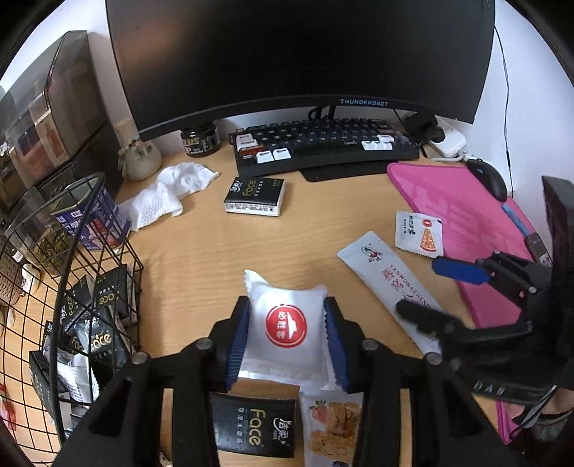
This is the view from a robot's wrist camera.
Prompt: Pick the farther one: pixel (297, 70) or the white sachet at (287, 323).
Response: Pixel (297, 70).

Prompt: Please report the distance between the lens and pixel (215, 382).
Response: 0.063 m.

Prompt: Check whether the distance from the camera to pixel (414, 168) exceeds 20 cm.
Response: Yes.

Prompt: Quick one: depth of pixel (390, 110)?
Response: 0.359 m.

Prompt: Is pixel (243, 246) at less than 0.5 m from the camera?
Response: Yes.

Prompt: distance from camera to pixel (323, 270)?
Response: 0.195 m.

